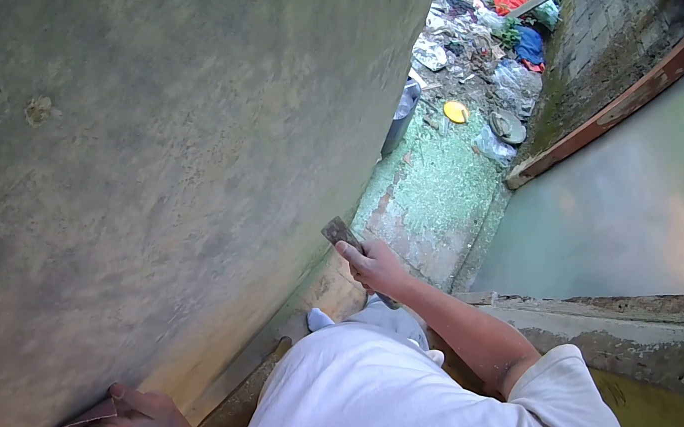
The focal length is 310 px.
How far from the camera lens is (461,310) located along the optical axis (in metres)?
0.393

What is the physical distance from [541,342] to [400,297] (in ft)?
1.562

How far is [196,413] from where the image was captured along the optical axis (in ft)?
4.067

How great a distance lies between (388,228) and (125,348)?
4.512 ft

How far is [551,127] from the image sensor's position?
3.979 feet

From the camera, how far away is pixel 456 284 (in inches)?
56.91

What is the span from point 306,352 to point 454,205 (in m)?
1.365

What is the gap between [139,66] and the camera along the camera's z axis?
77 millimetres

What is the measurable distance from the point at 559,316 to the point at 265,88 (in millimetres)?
798

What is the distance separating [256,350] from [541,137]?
180.2 centimetres

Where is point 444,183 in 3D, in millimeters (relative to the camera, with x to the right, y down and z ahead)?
(552, -171, 1583)

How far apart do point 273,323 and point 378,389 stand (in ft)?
3.863

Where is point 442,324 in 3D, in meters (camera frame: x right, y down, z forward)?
(0.147, 0.150, 0.400)

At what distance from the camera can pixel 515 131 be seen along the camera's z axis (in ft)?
5.235

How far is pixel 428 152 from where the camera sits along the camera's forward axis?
1.628m

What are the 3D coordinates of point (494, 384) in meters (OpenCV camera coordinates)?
(0.223, 0.220, 0.337)

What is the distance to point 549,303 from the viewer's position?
67.5cm

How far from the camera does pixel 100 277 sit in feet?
0.385
